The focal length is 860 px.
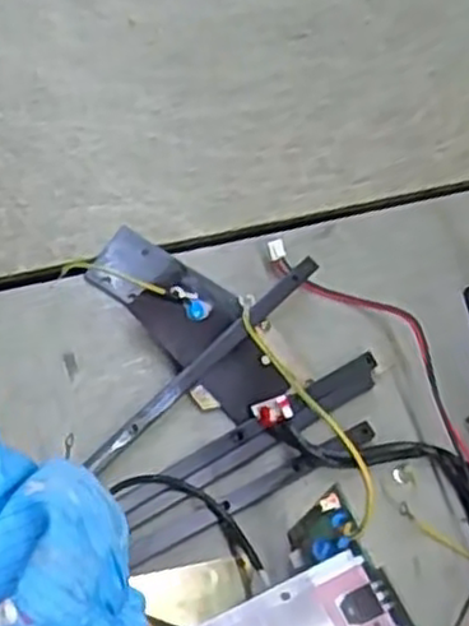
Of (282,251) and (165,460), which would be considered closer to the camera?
(165,460)

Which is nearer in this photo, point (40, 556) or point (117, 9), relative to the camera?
point (40, 556)

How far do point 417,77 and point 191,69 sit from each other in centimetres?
19.3

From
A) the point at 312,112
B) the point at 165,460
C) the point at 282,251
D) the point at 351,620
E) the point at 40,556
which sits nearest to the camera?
the point at 40,556

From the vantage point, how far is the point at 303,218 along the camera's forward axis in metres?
0.673

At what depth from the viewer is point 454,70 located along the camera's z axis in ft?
2.468

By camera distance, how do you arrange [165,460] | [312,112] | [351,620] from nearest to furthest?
[351,620]
[165,460]
[312,112]

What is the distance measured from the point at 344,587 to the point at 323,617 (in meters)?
0.019

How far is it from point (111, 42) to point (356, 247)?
27.1 cm

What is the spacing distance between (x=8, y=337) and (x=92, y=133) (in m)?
0.183

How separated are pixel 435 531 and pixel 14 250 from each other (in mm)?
347

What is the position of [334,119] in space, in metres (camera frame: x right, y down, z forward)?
(0.081, -0.159, 0.709)

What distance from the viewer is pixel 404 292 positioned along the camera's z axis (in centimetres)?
65.7

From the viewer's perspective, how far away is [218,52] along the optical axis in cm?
72.3

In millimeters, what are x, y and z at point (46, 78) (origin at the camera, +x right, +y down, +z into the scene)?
(-155, -194, 687)

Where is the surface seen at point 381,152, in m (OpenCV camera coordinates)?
(0.118, -0.130, 0.703)

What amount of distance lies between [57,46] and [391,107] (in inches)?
11.20

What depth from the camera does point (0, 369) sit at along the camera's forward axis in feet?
1.943

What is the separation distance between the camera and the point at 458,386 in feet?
2.142

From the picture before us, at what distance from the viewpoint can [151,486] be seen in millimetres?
553

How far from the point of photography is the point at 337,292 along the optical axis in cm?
63.8

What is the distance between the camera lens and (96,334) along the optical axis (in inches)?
23.78
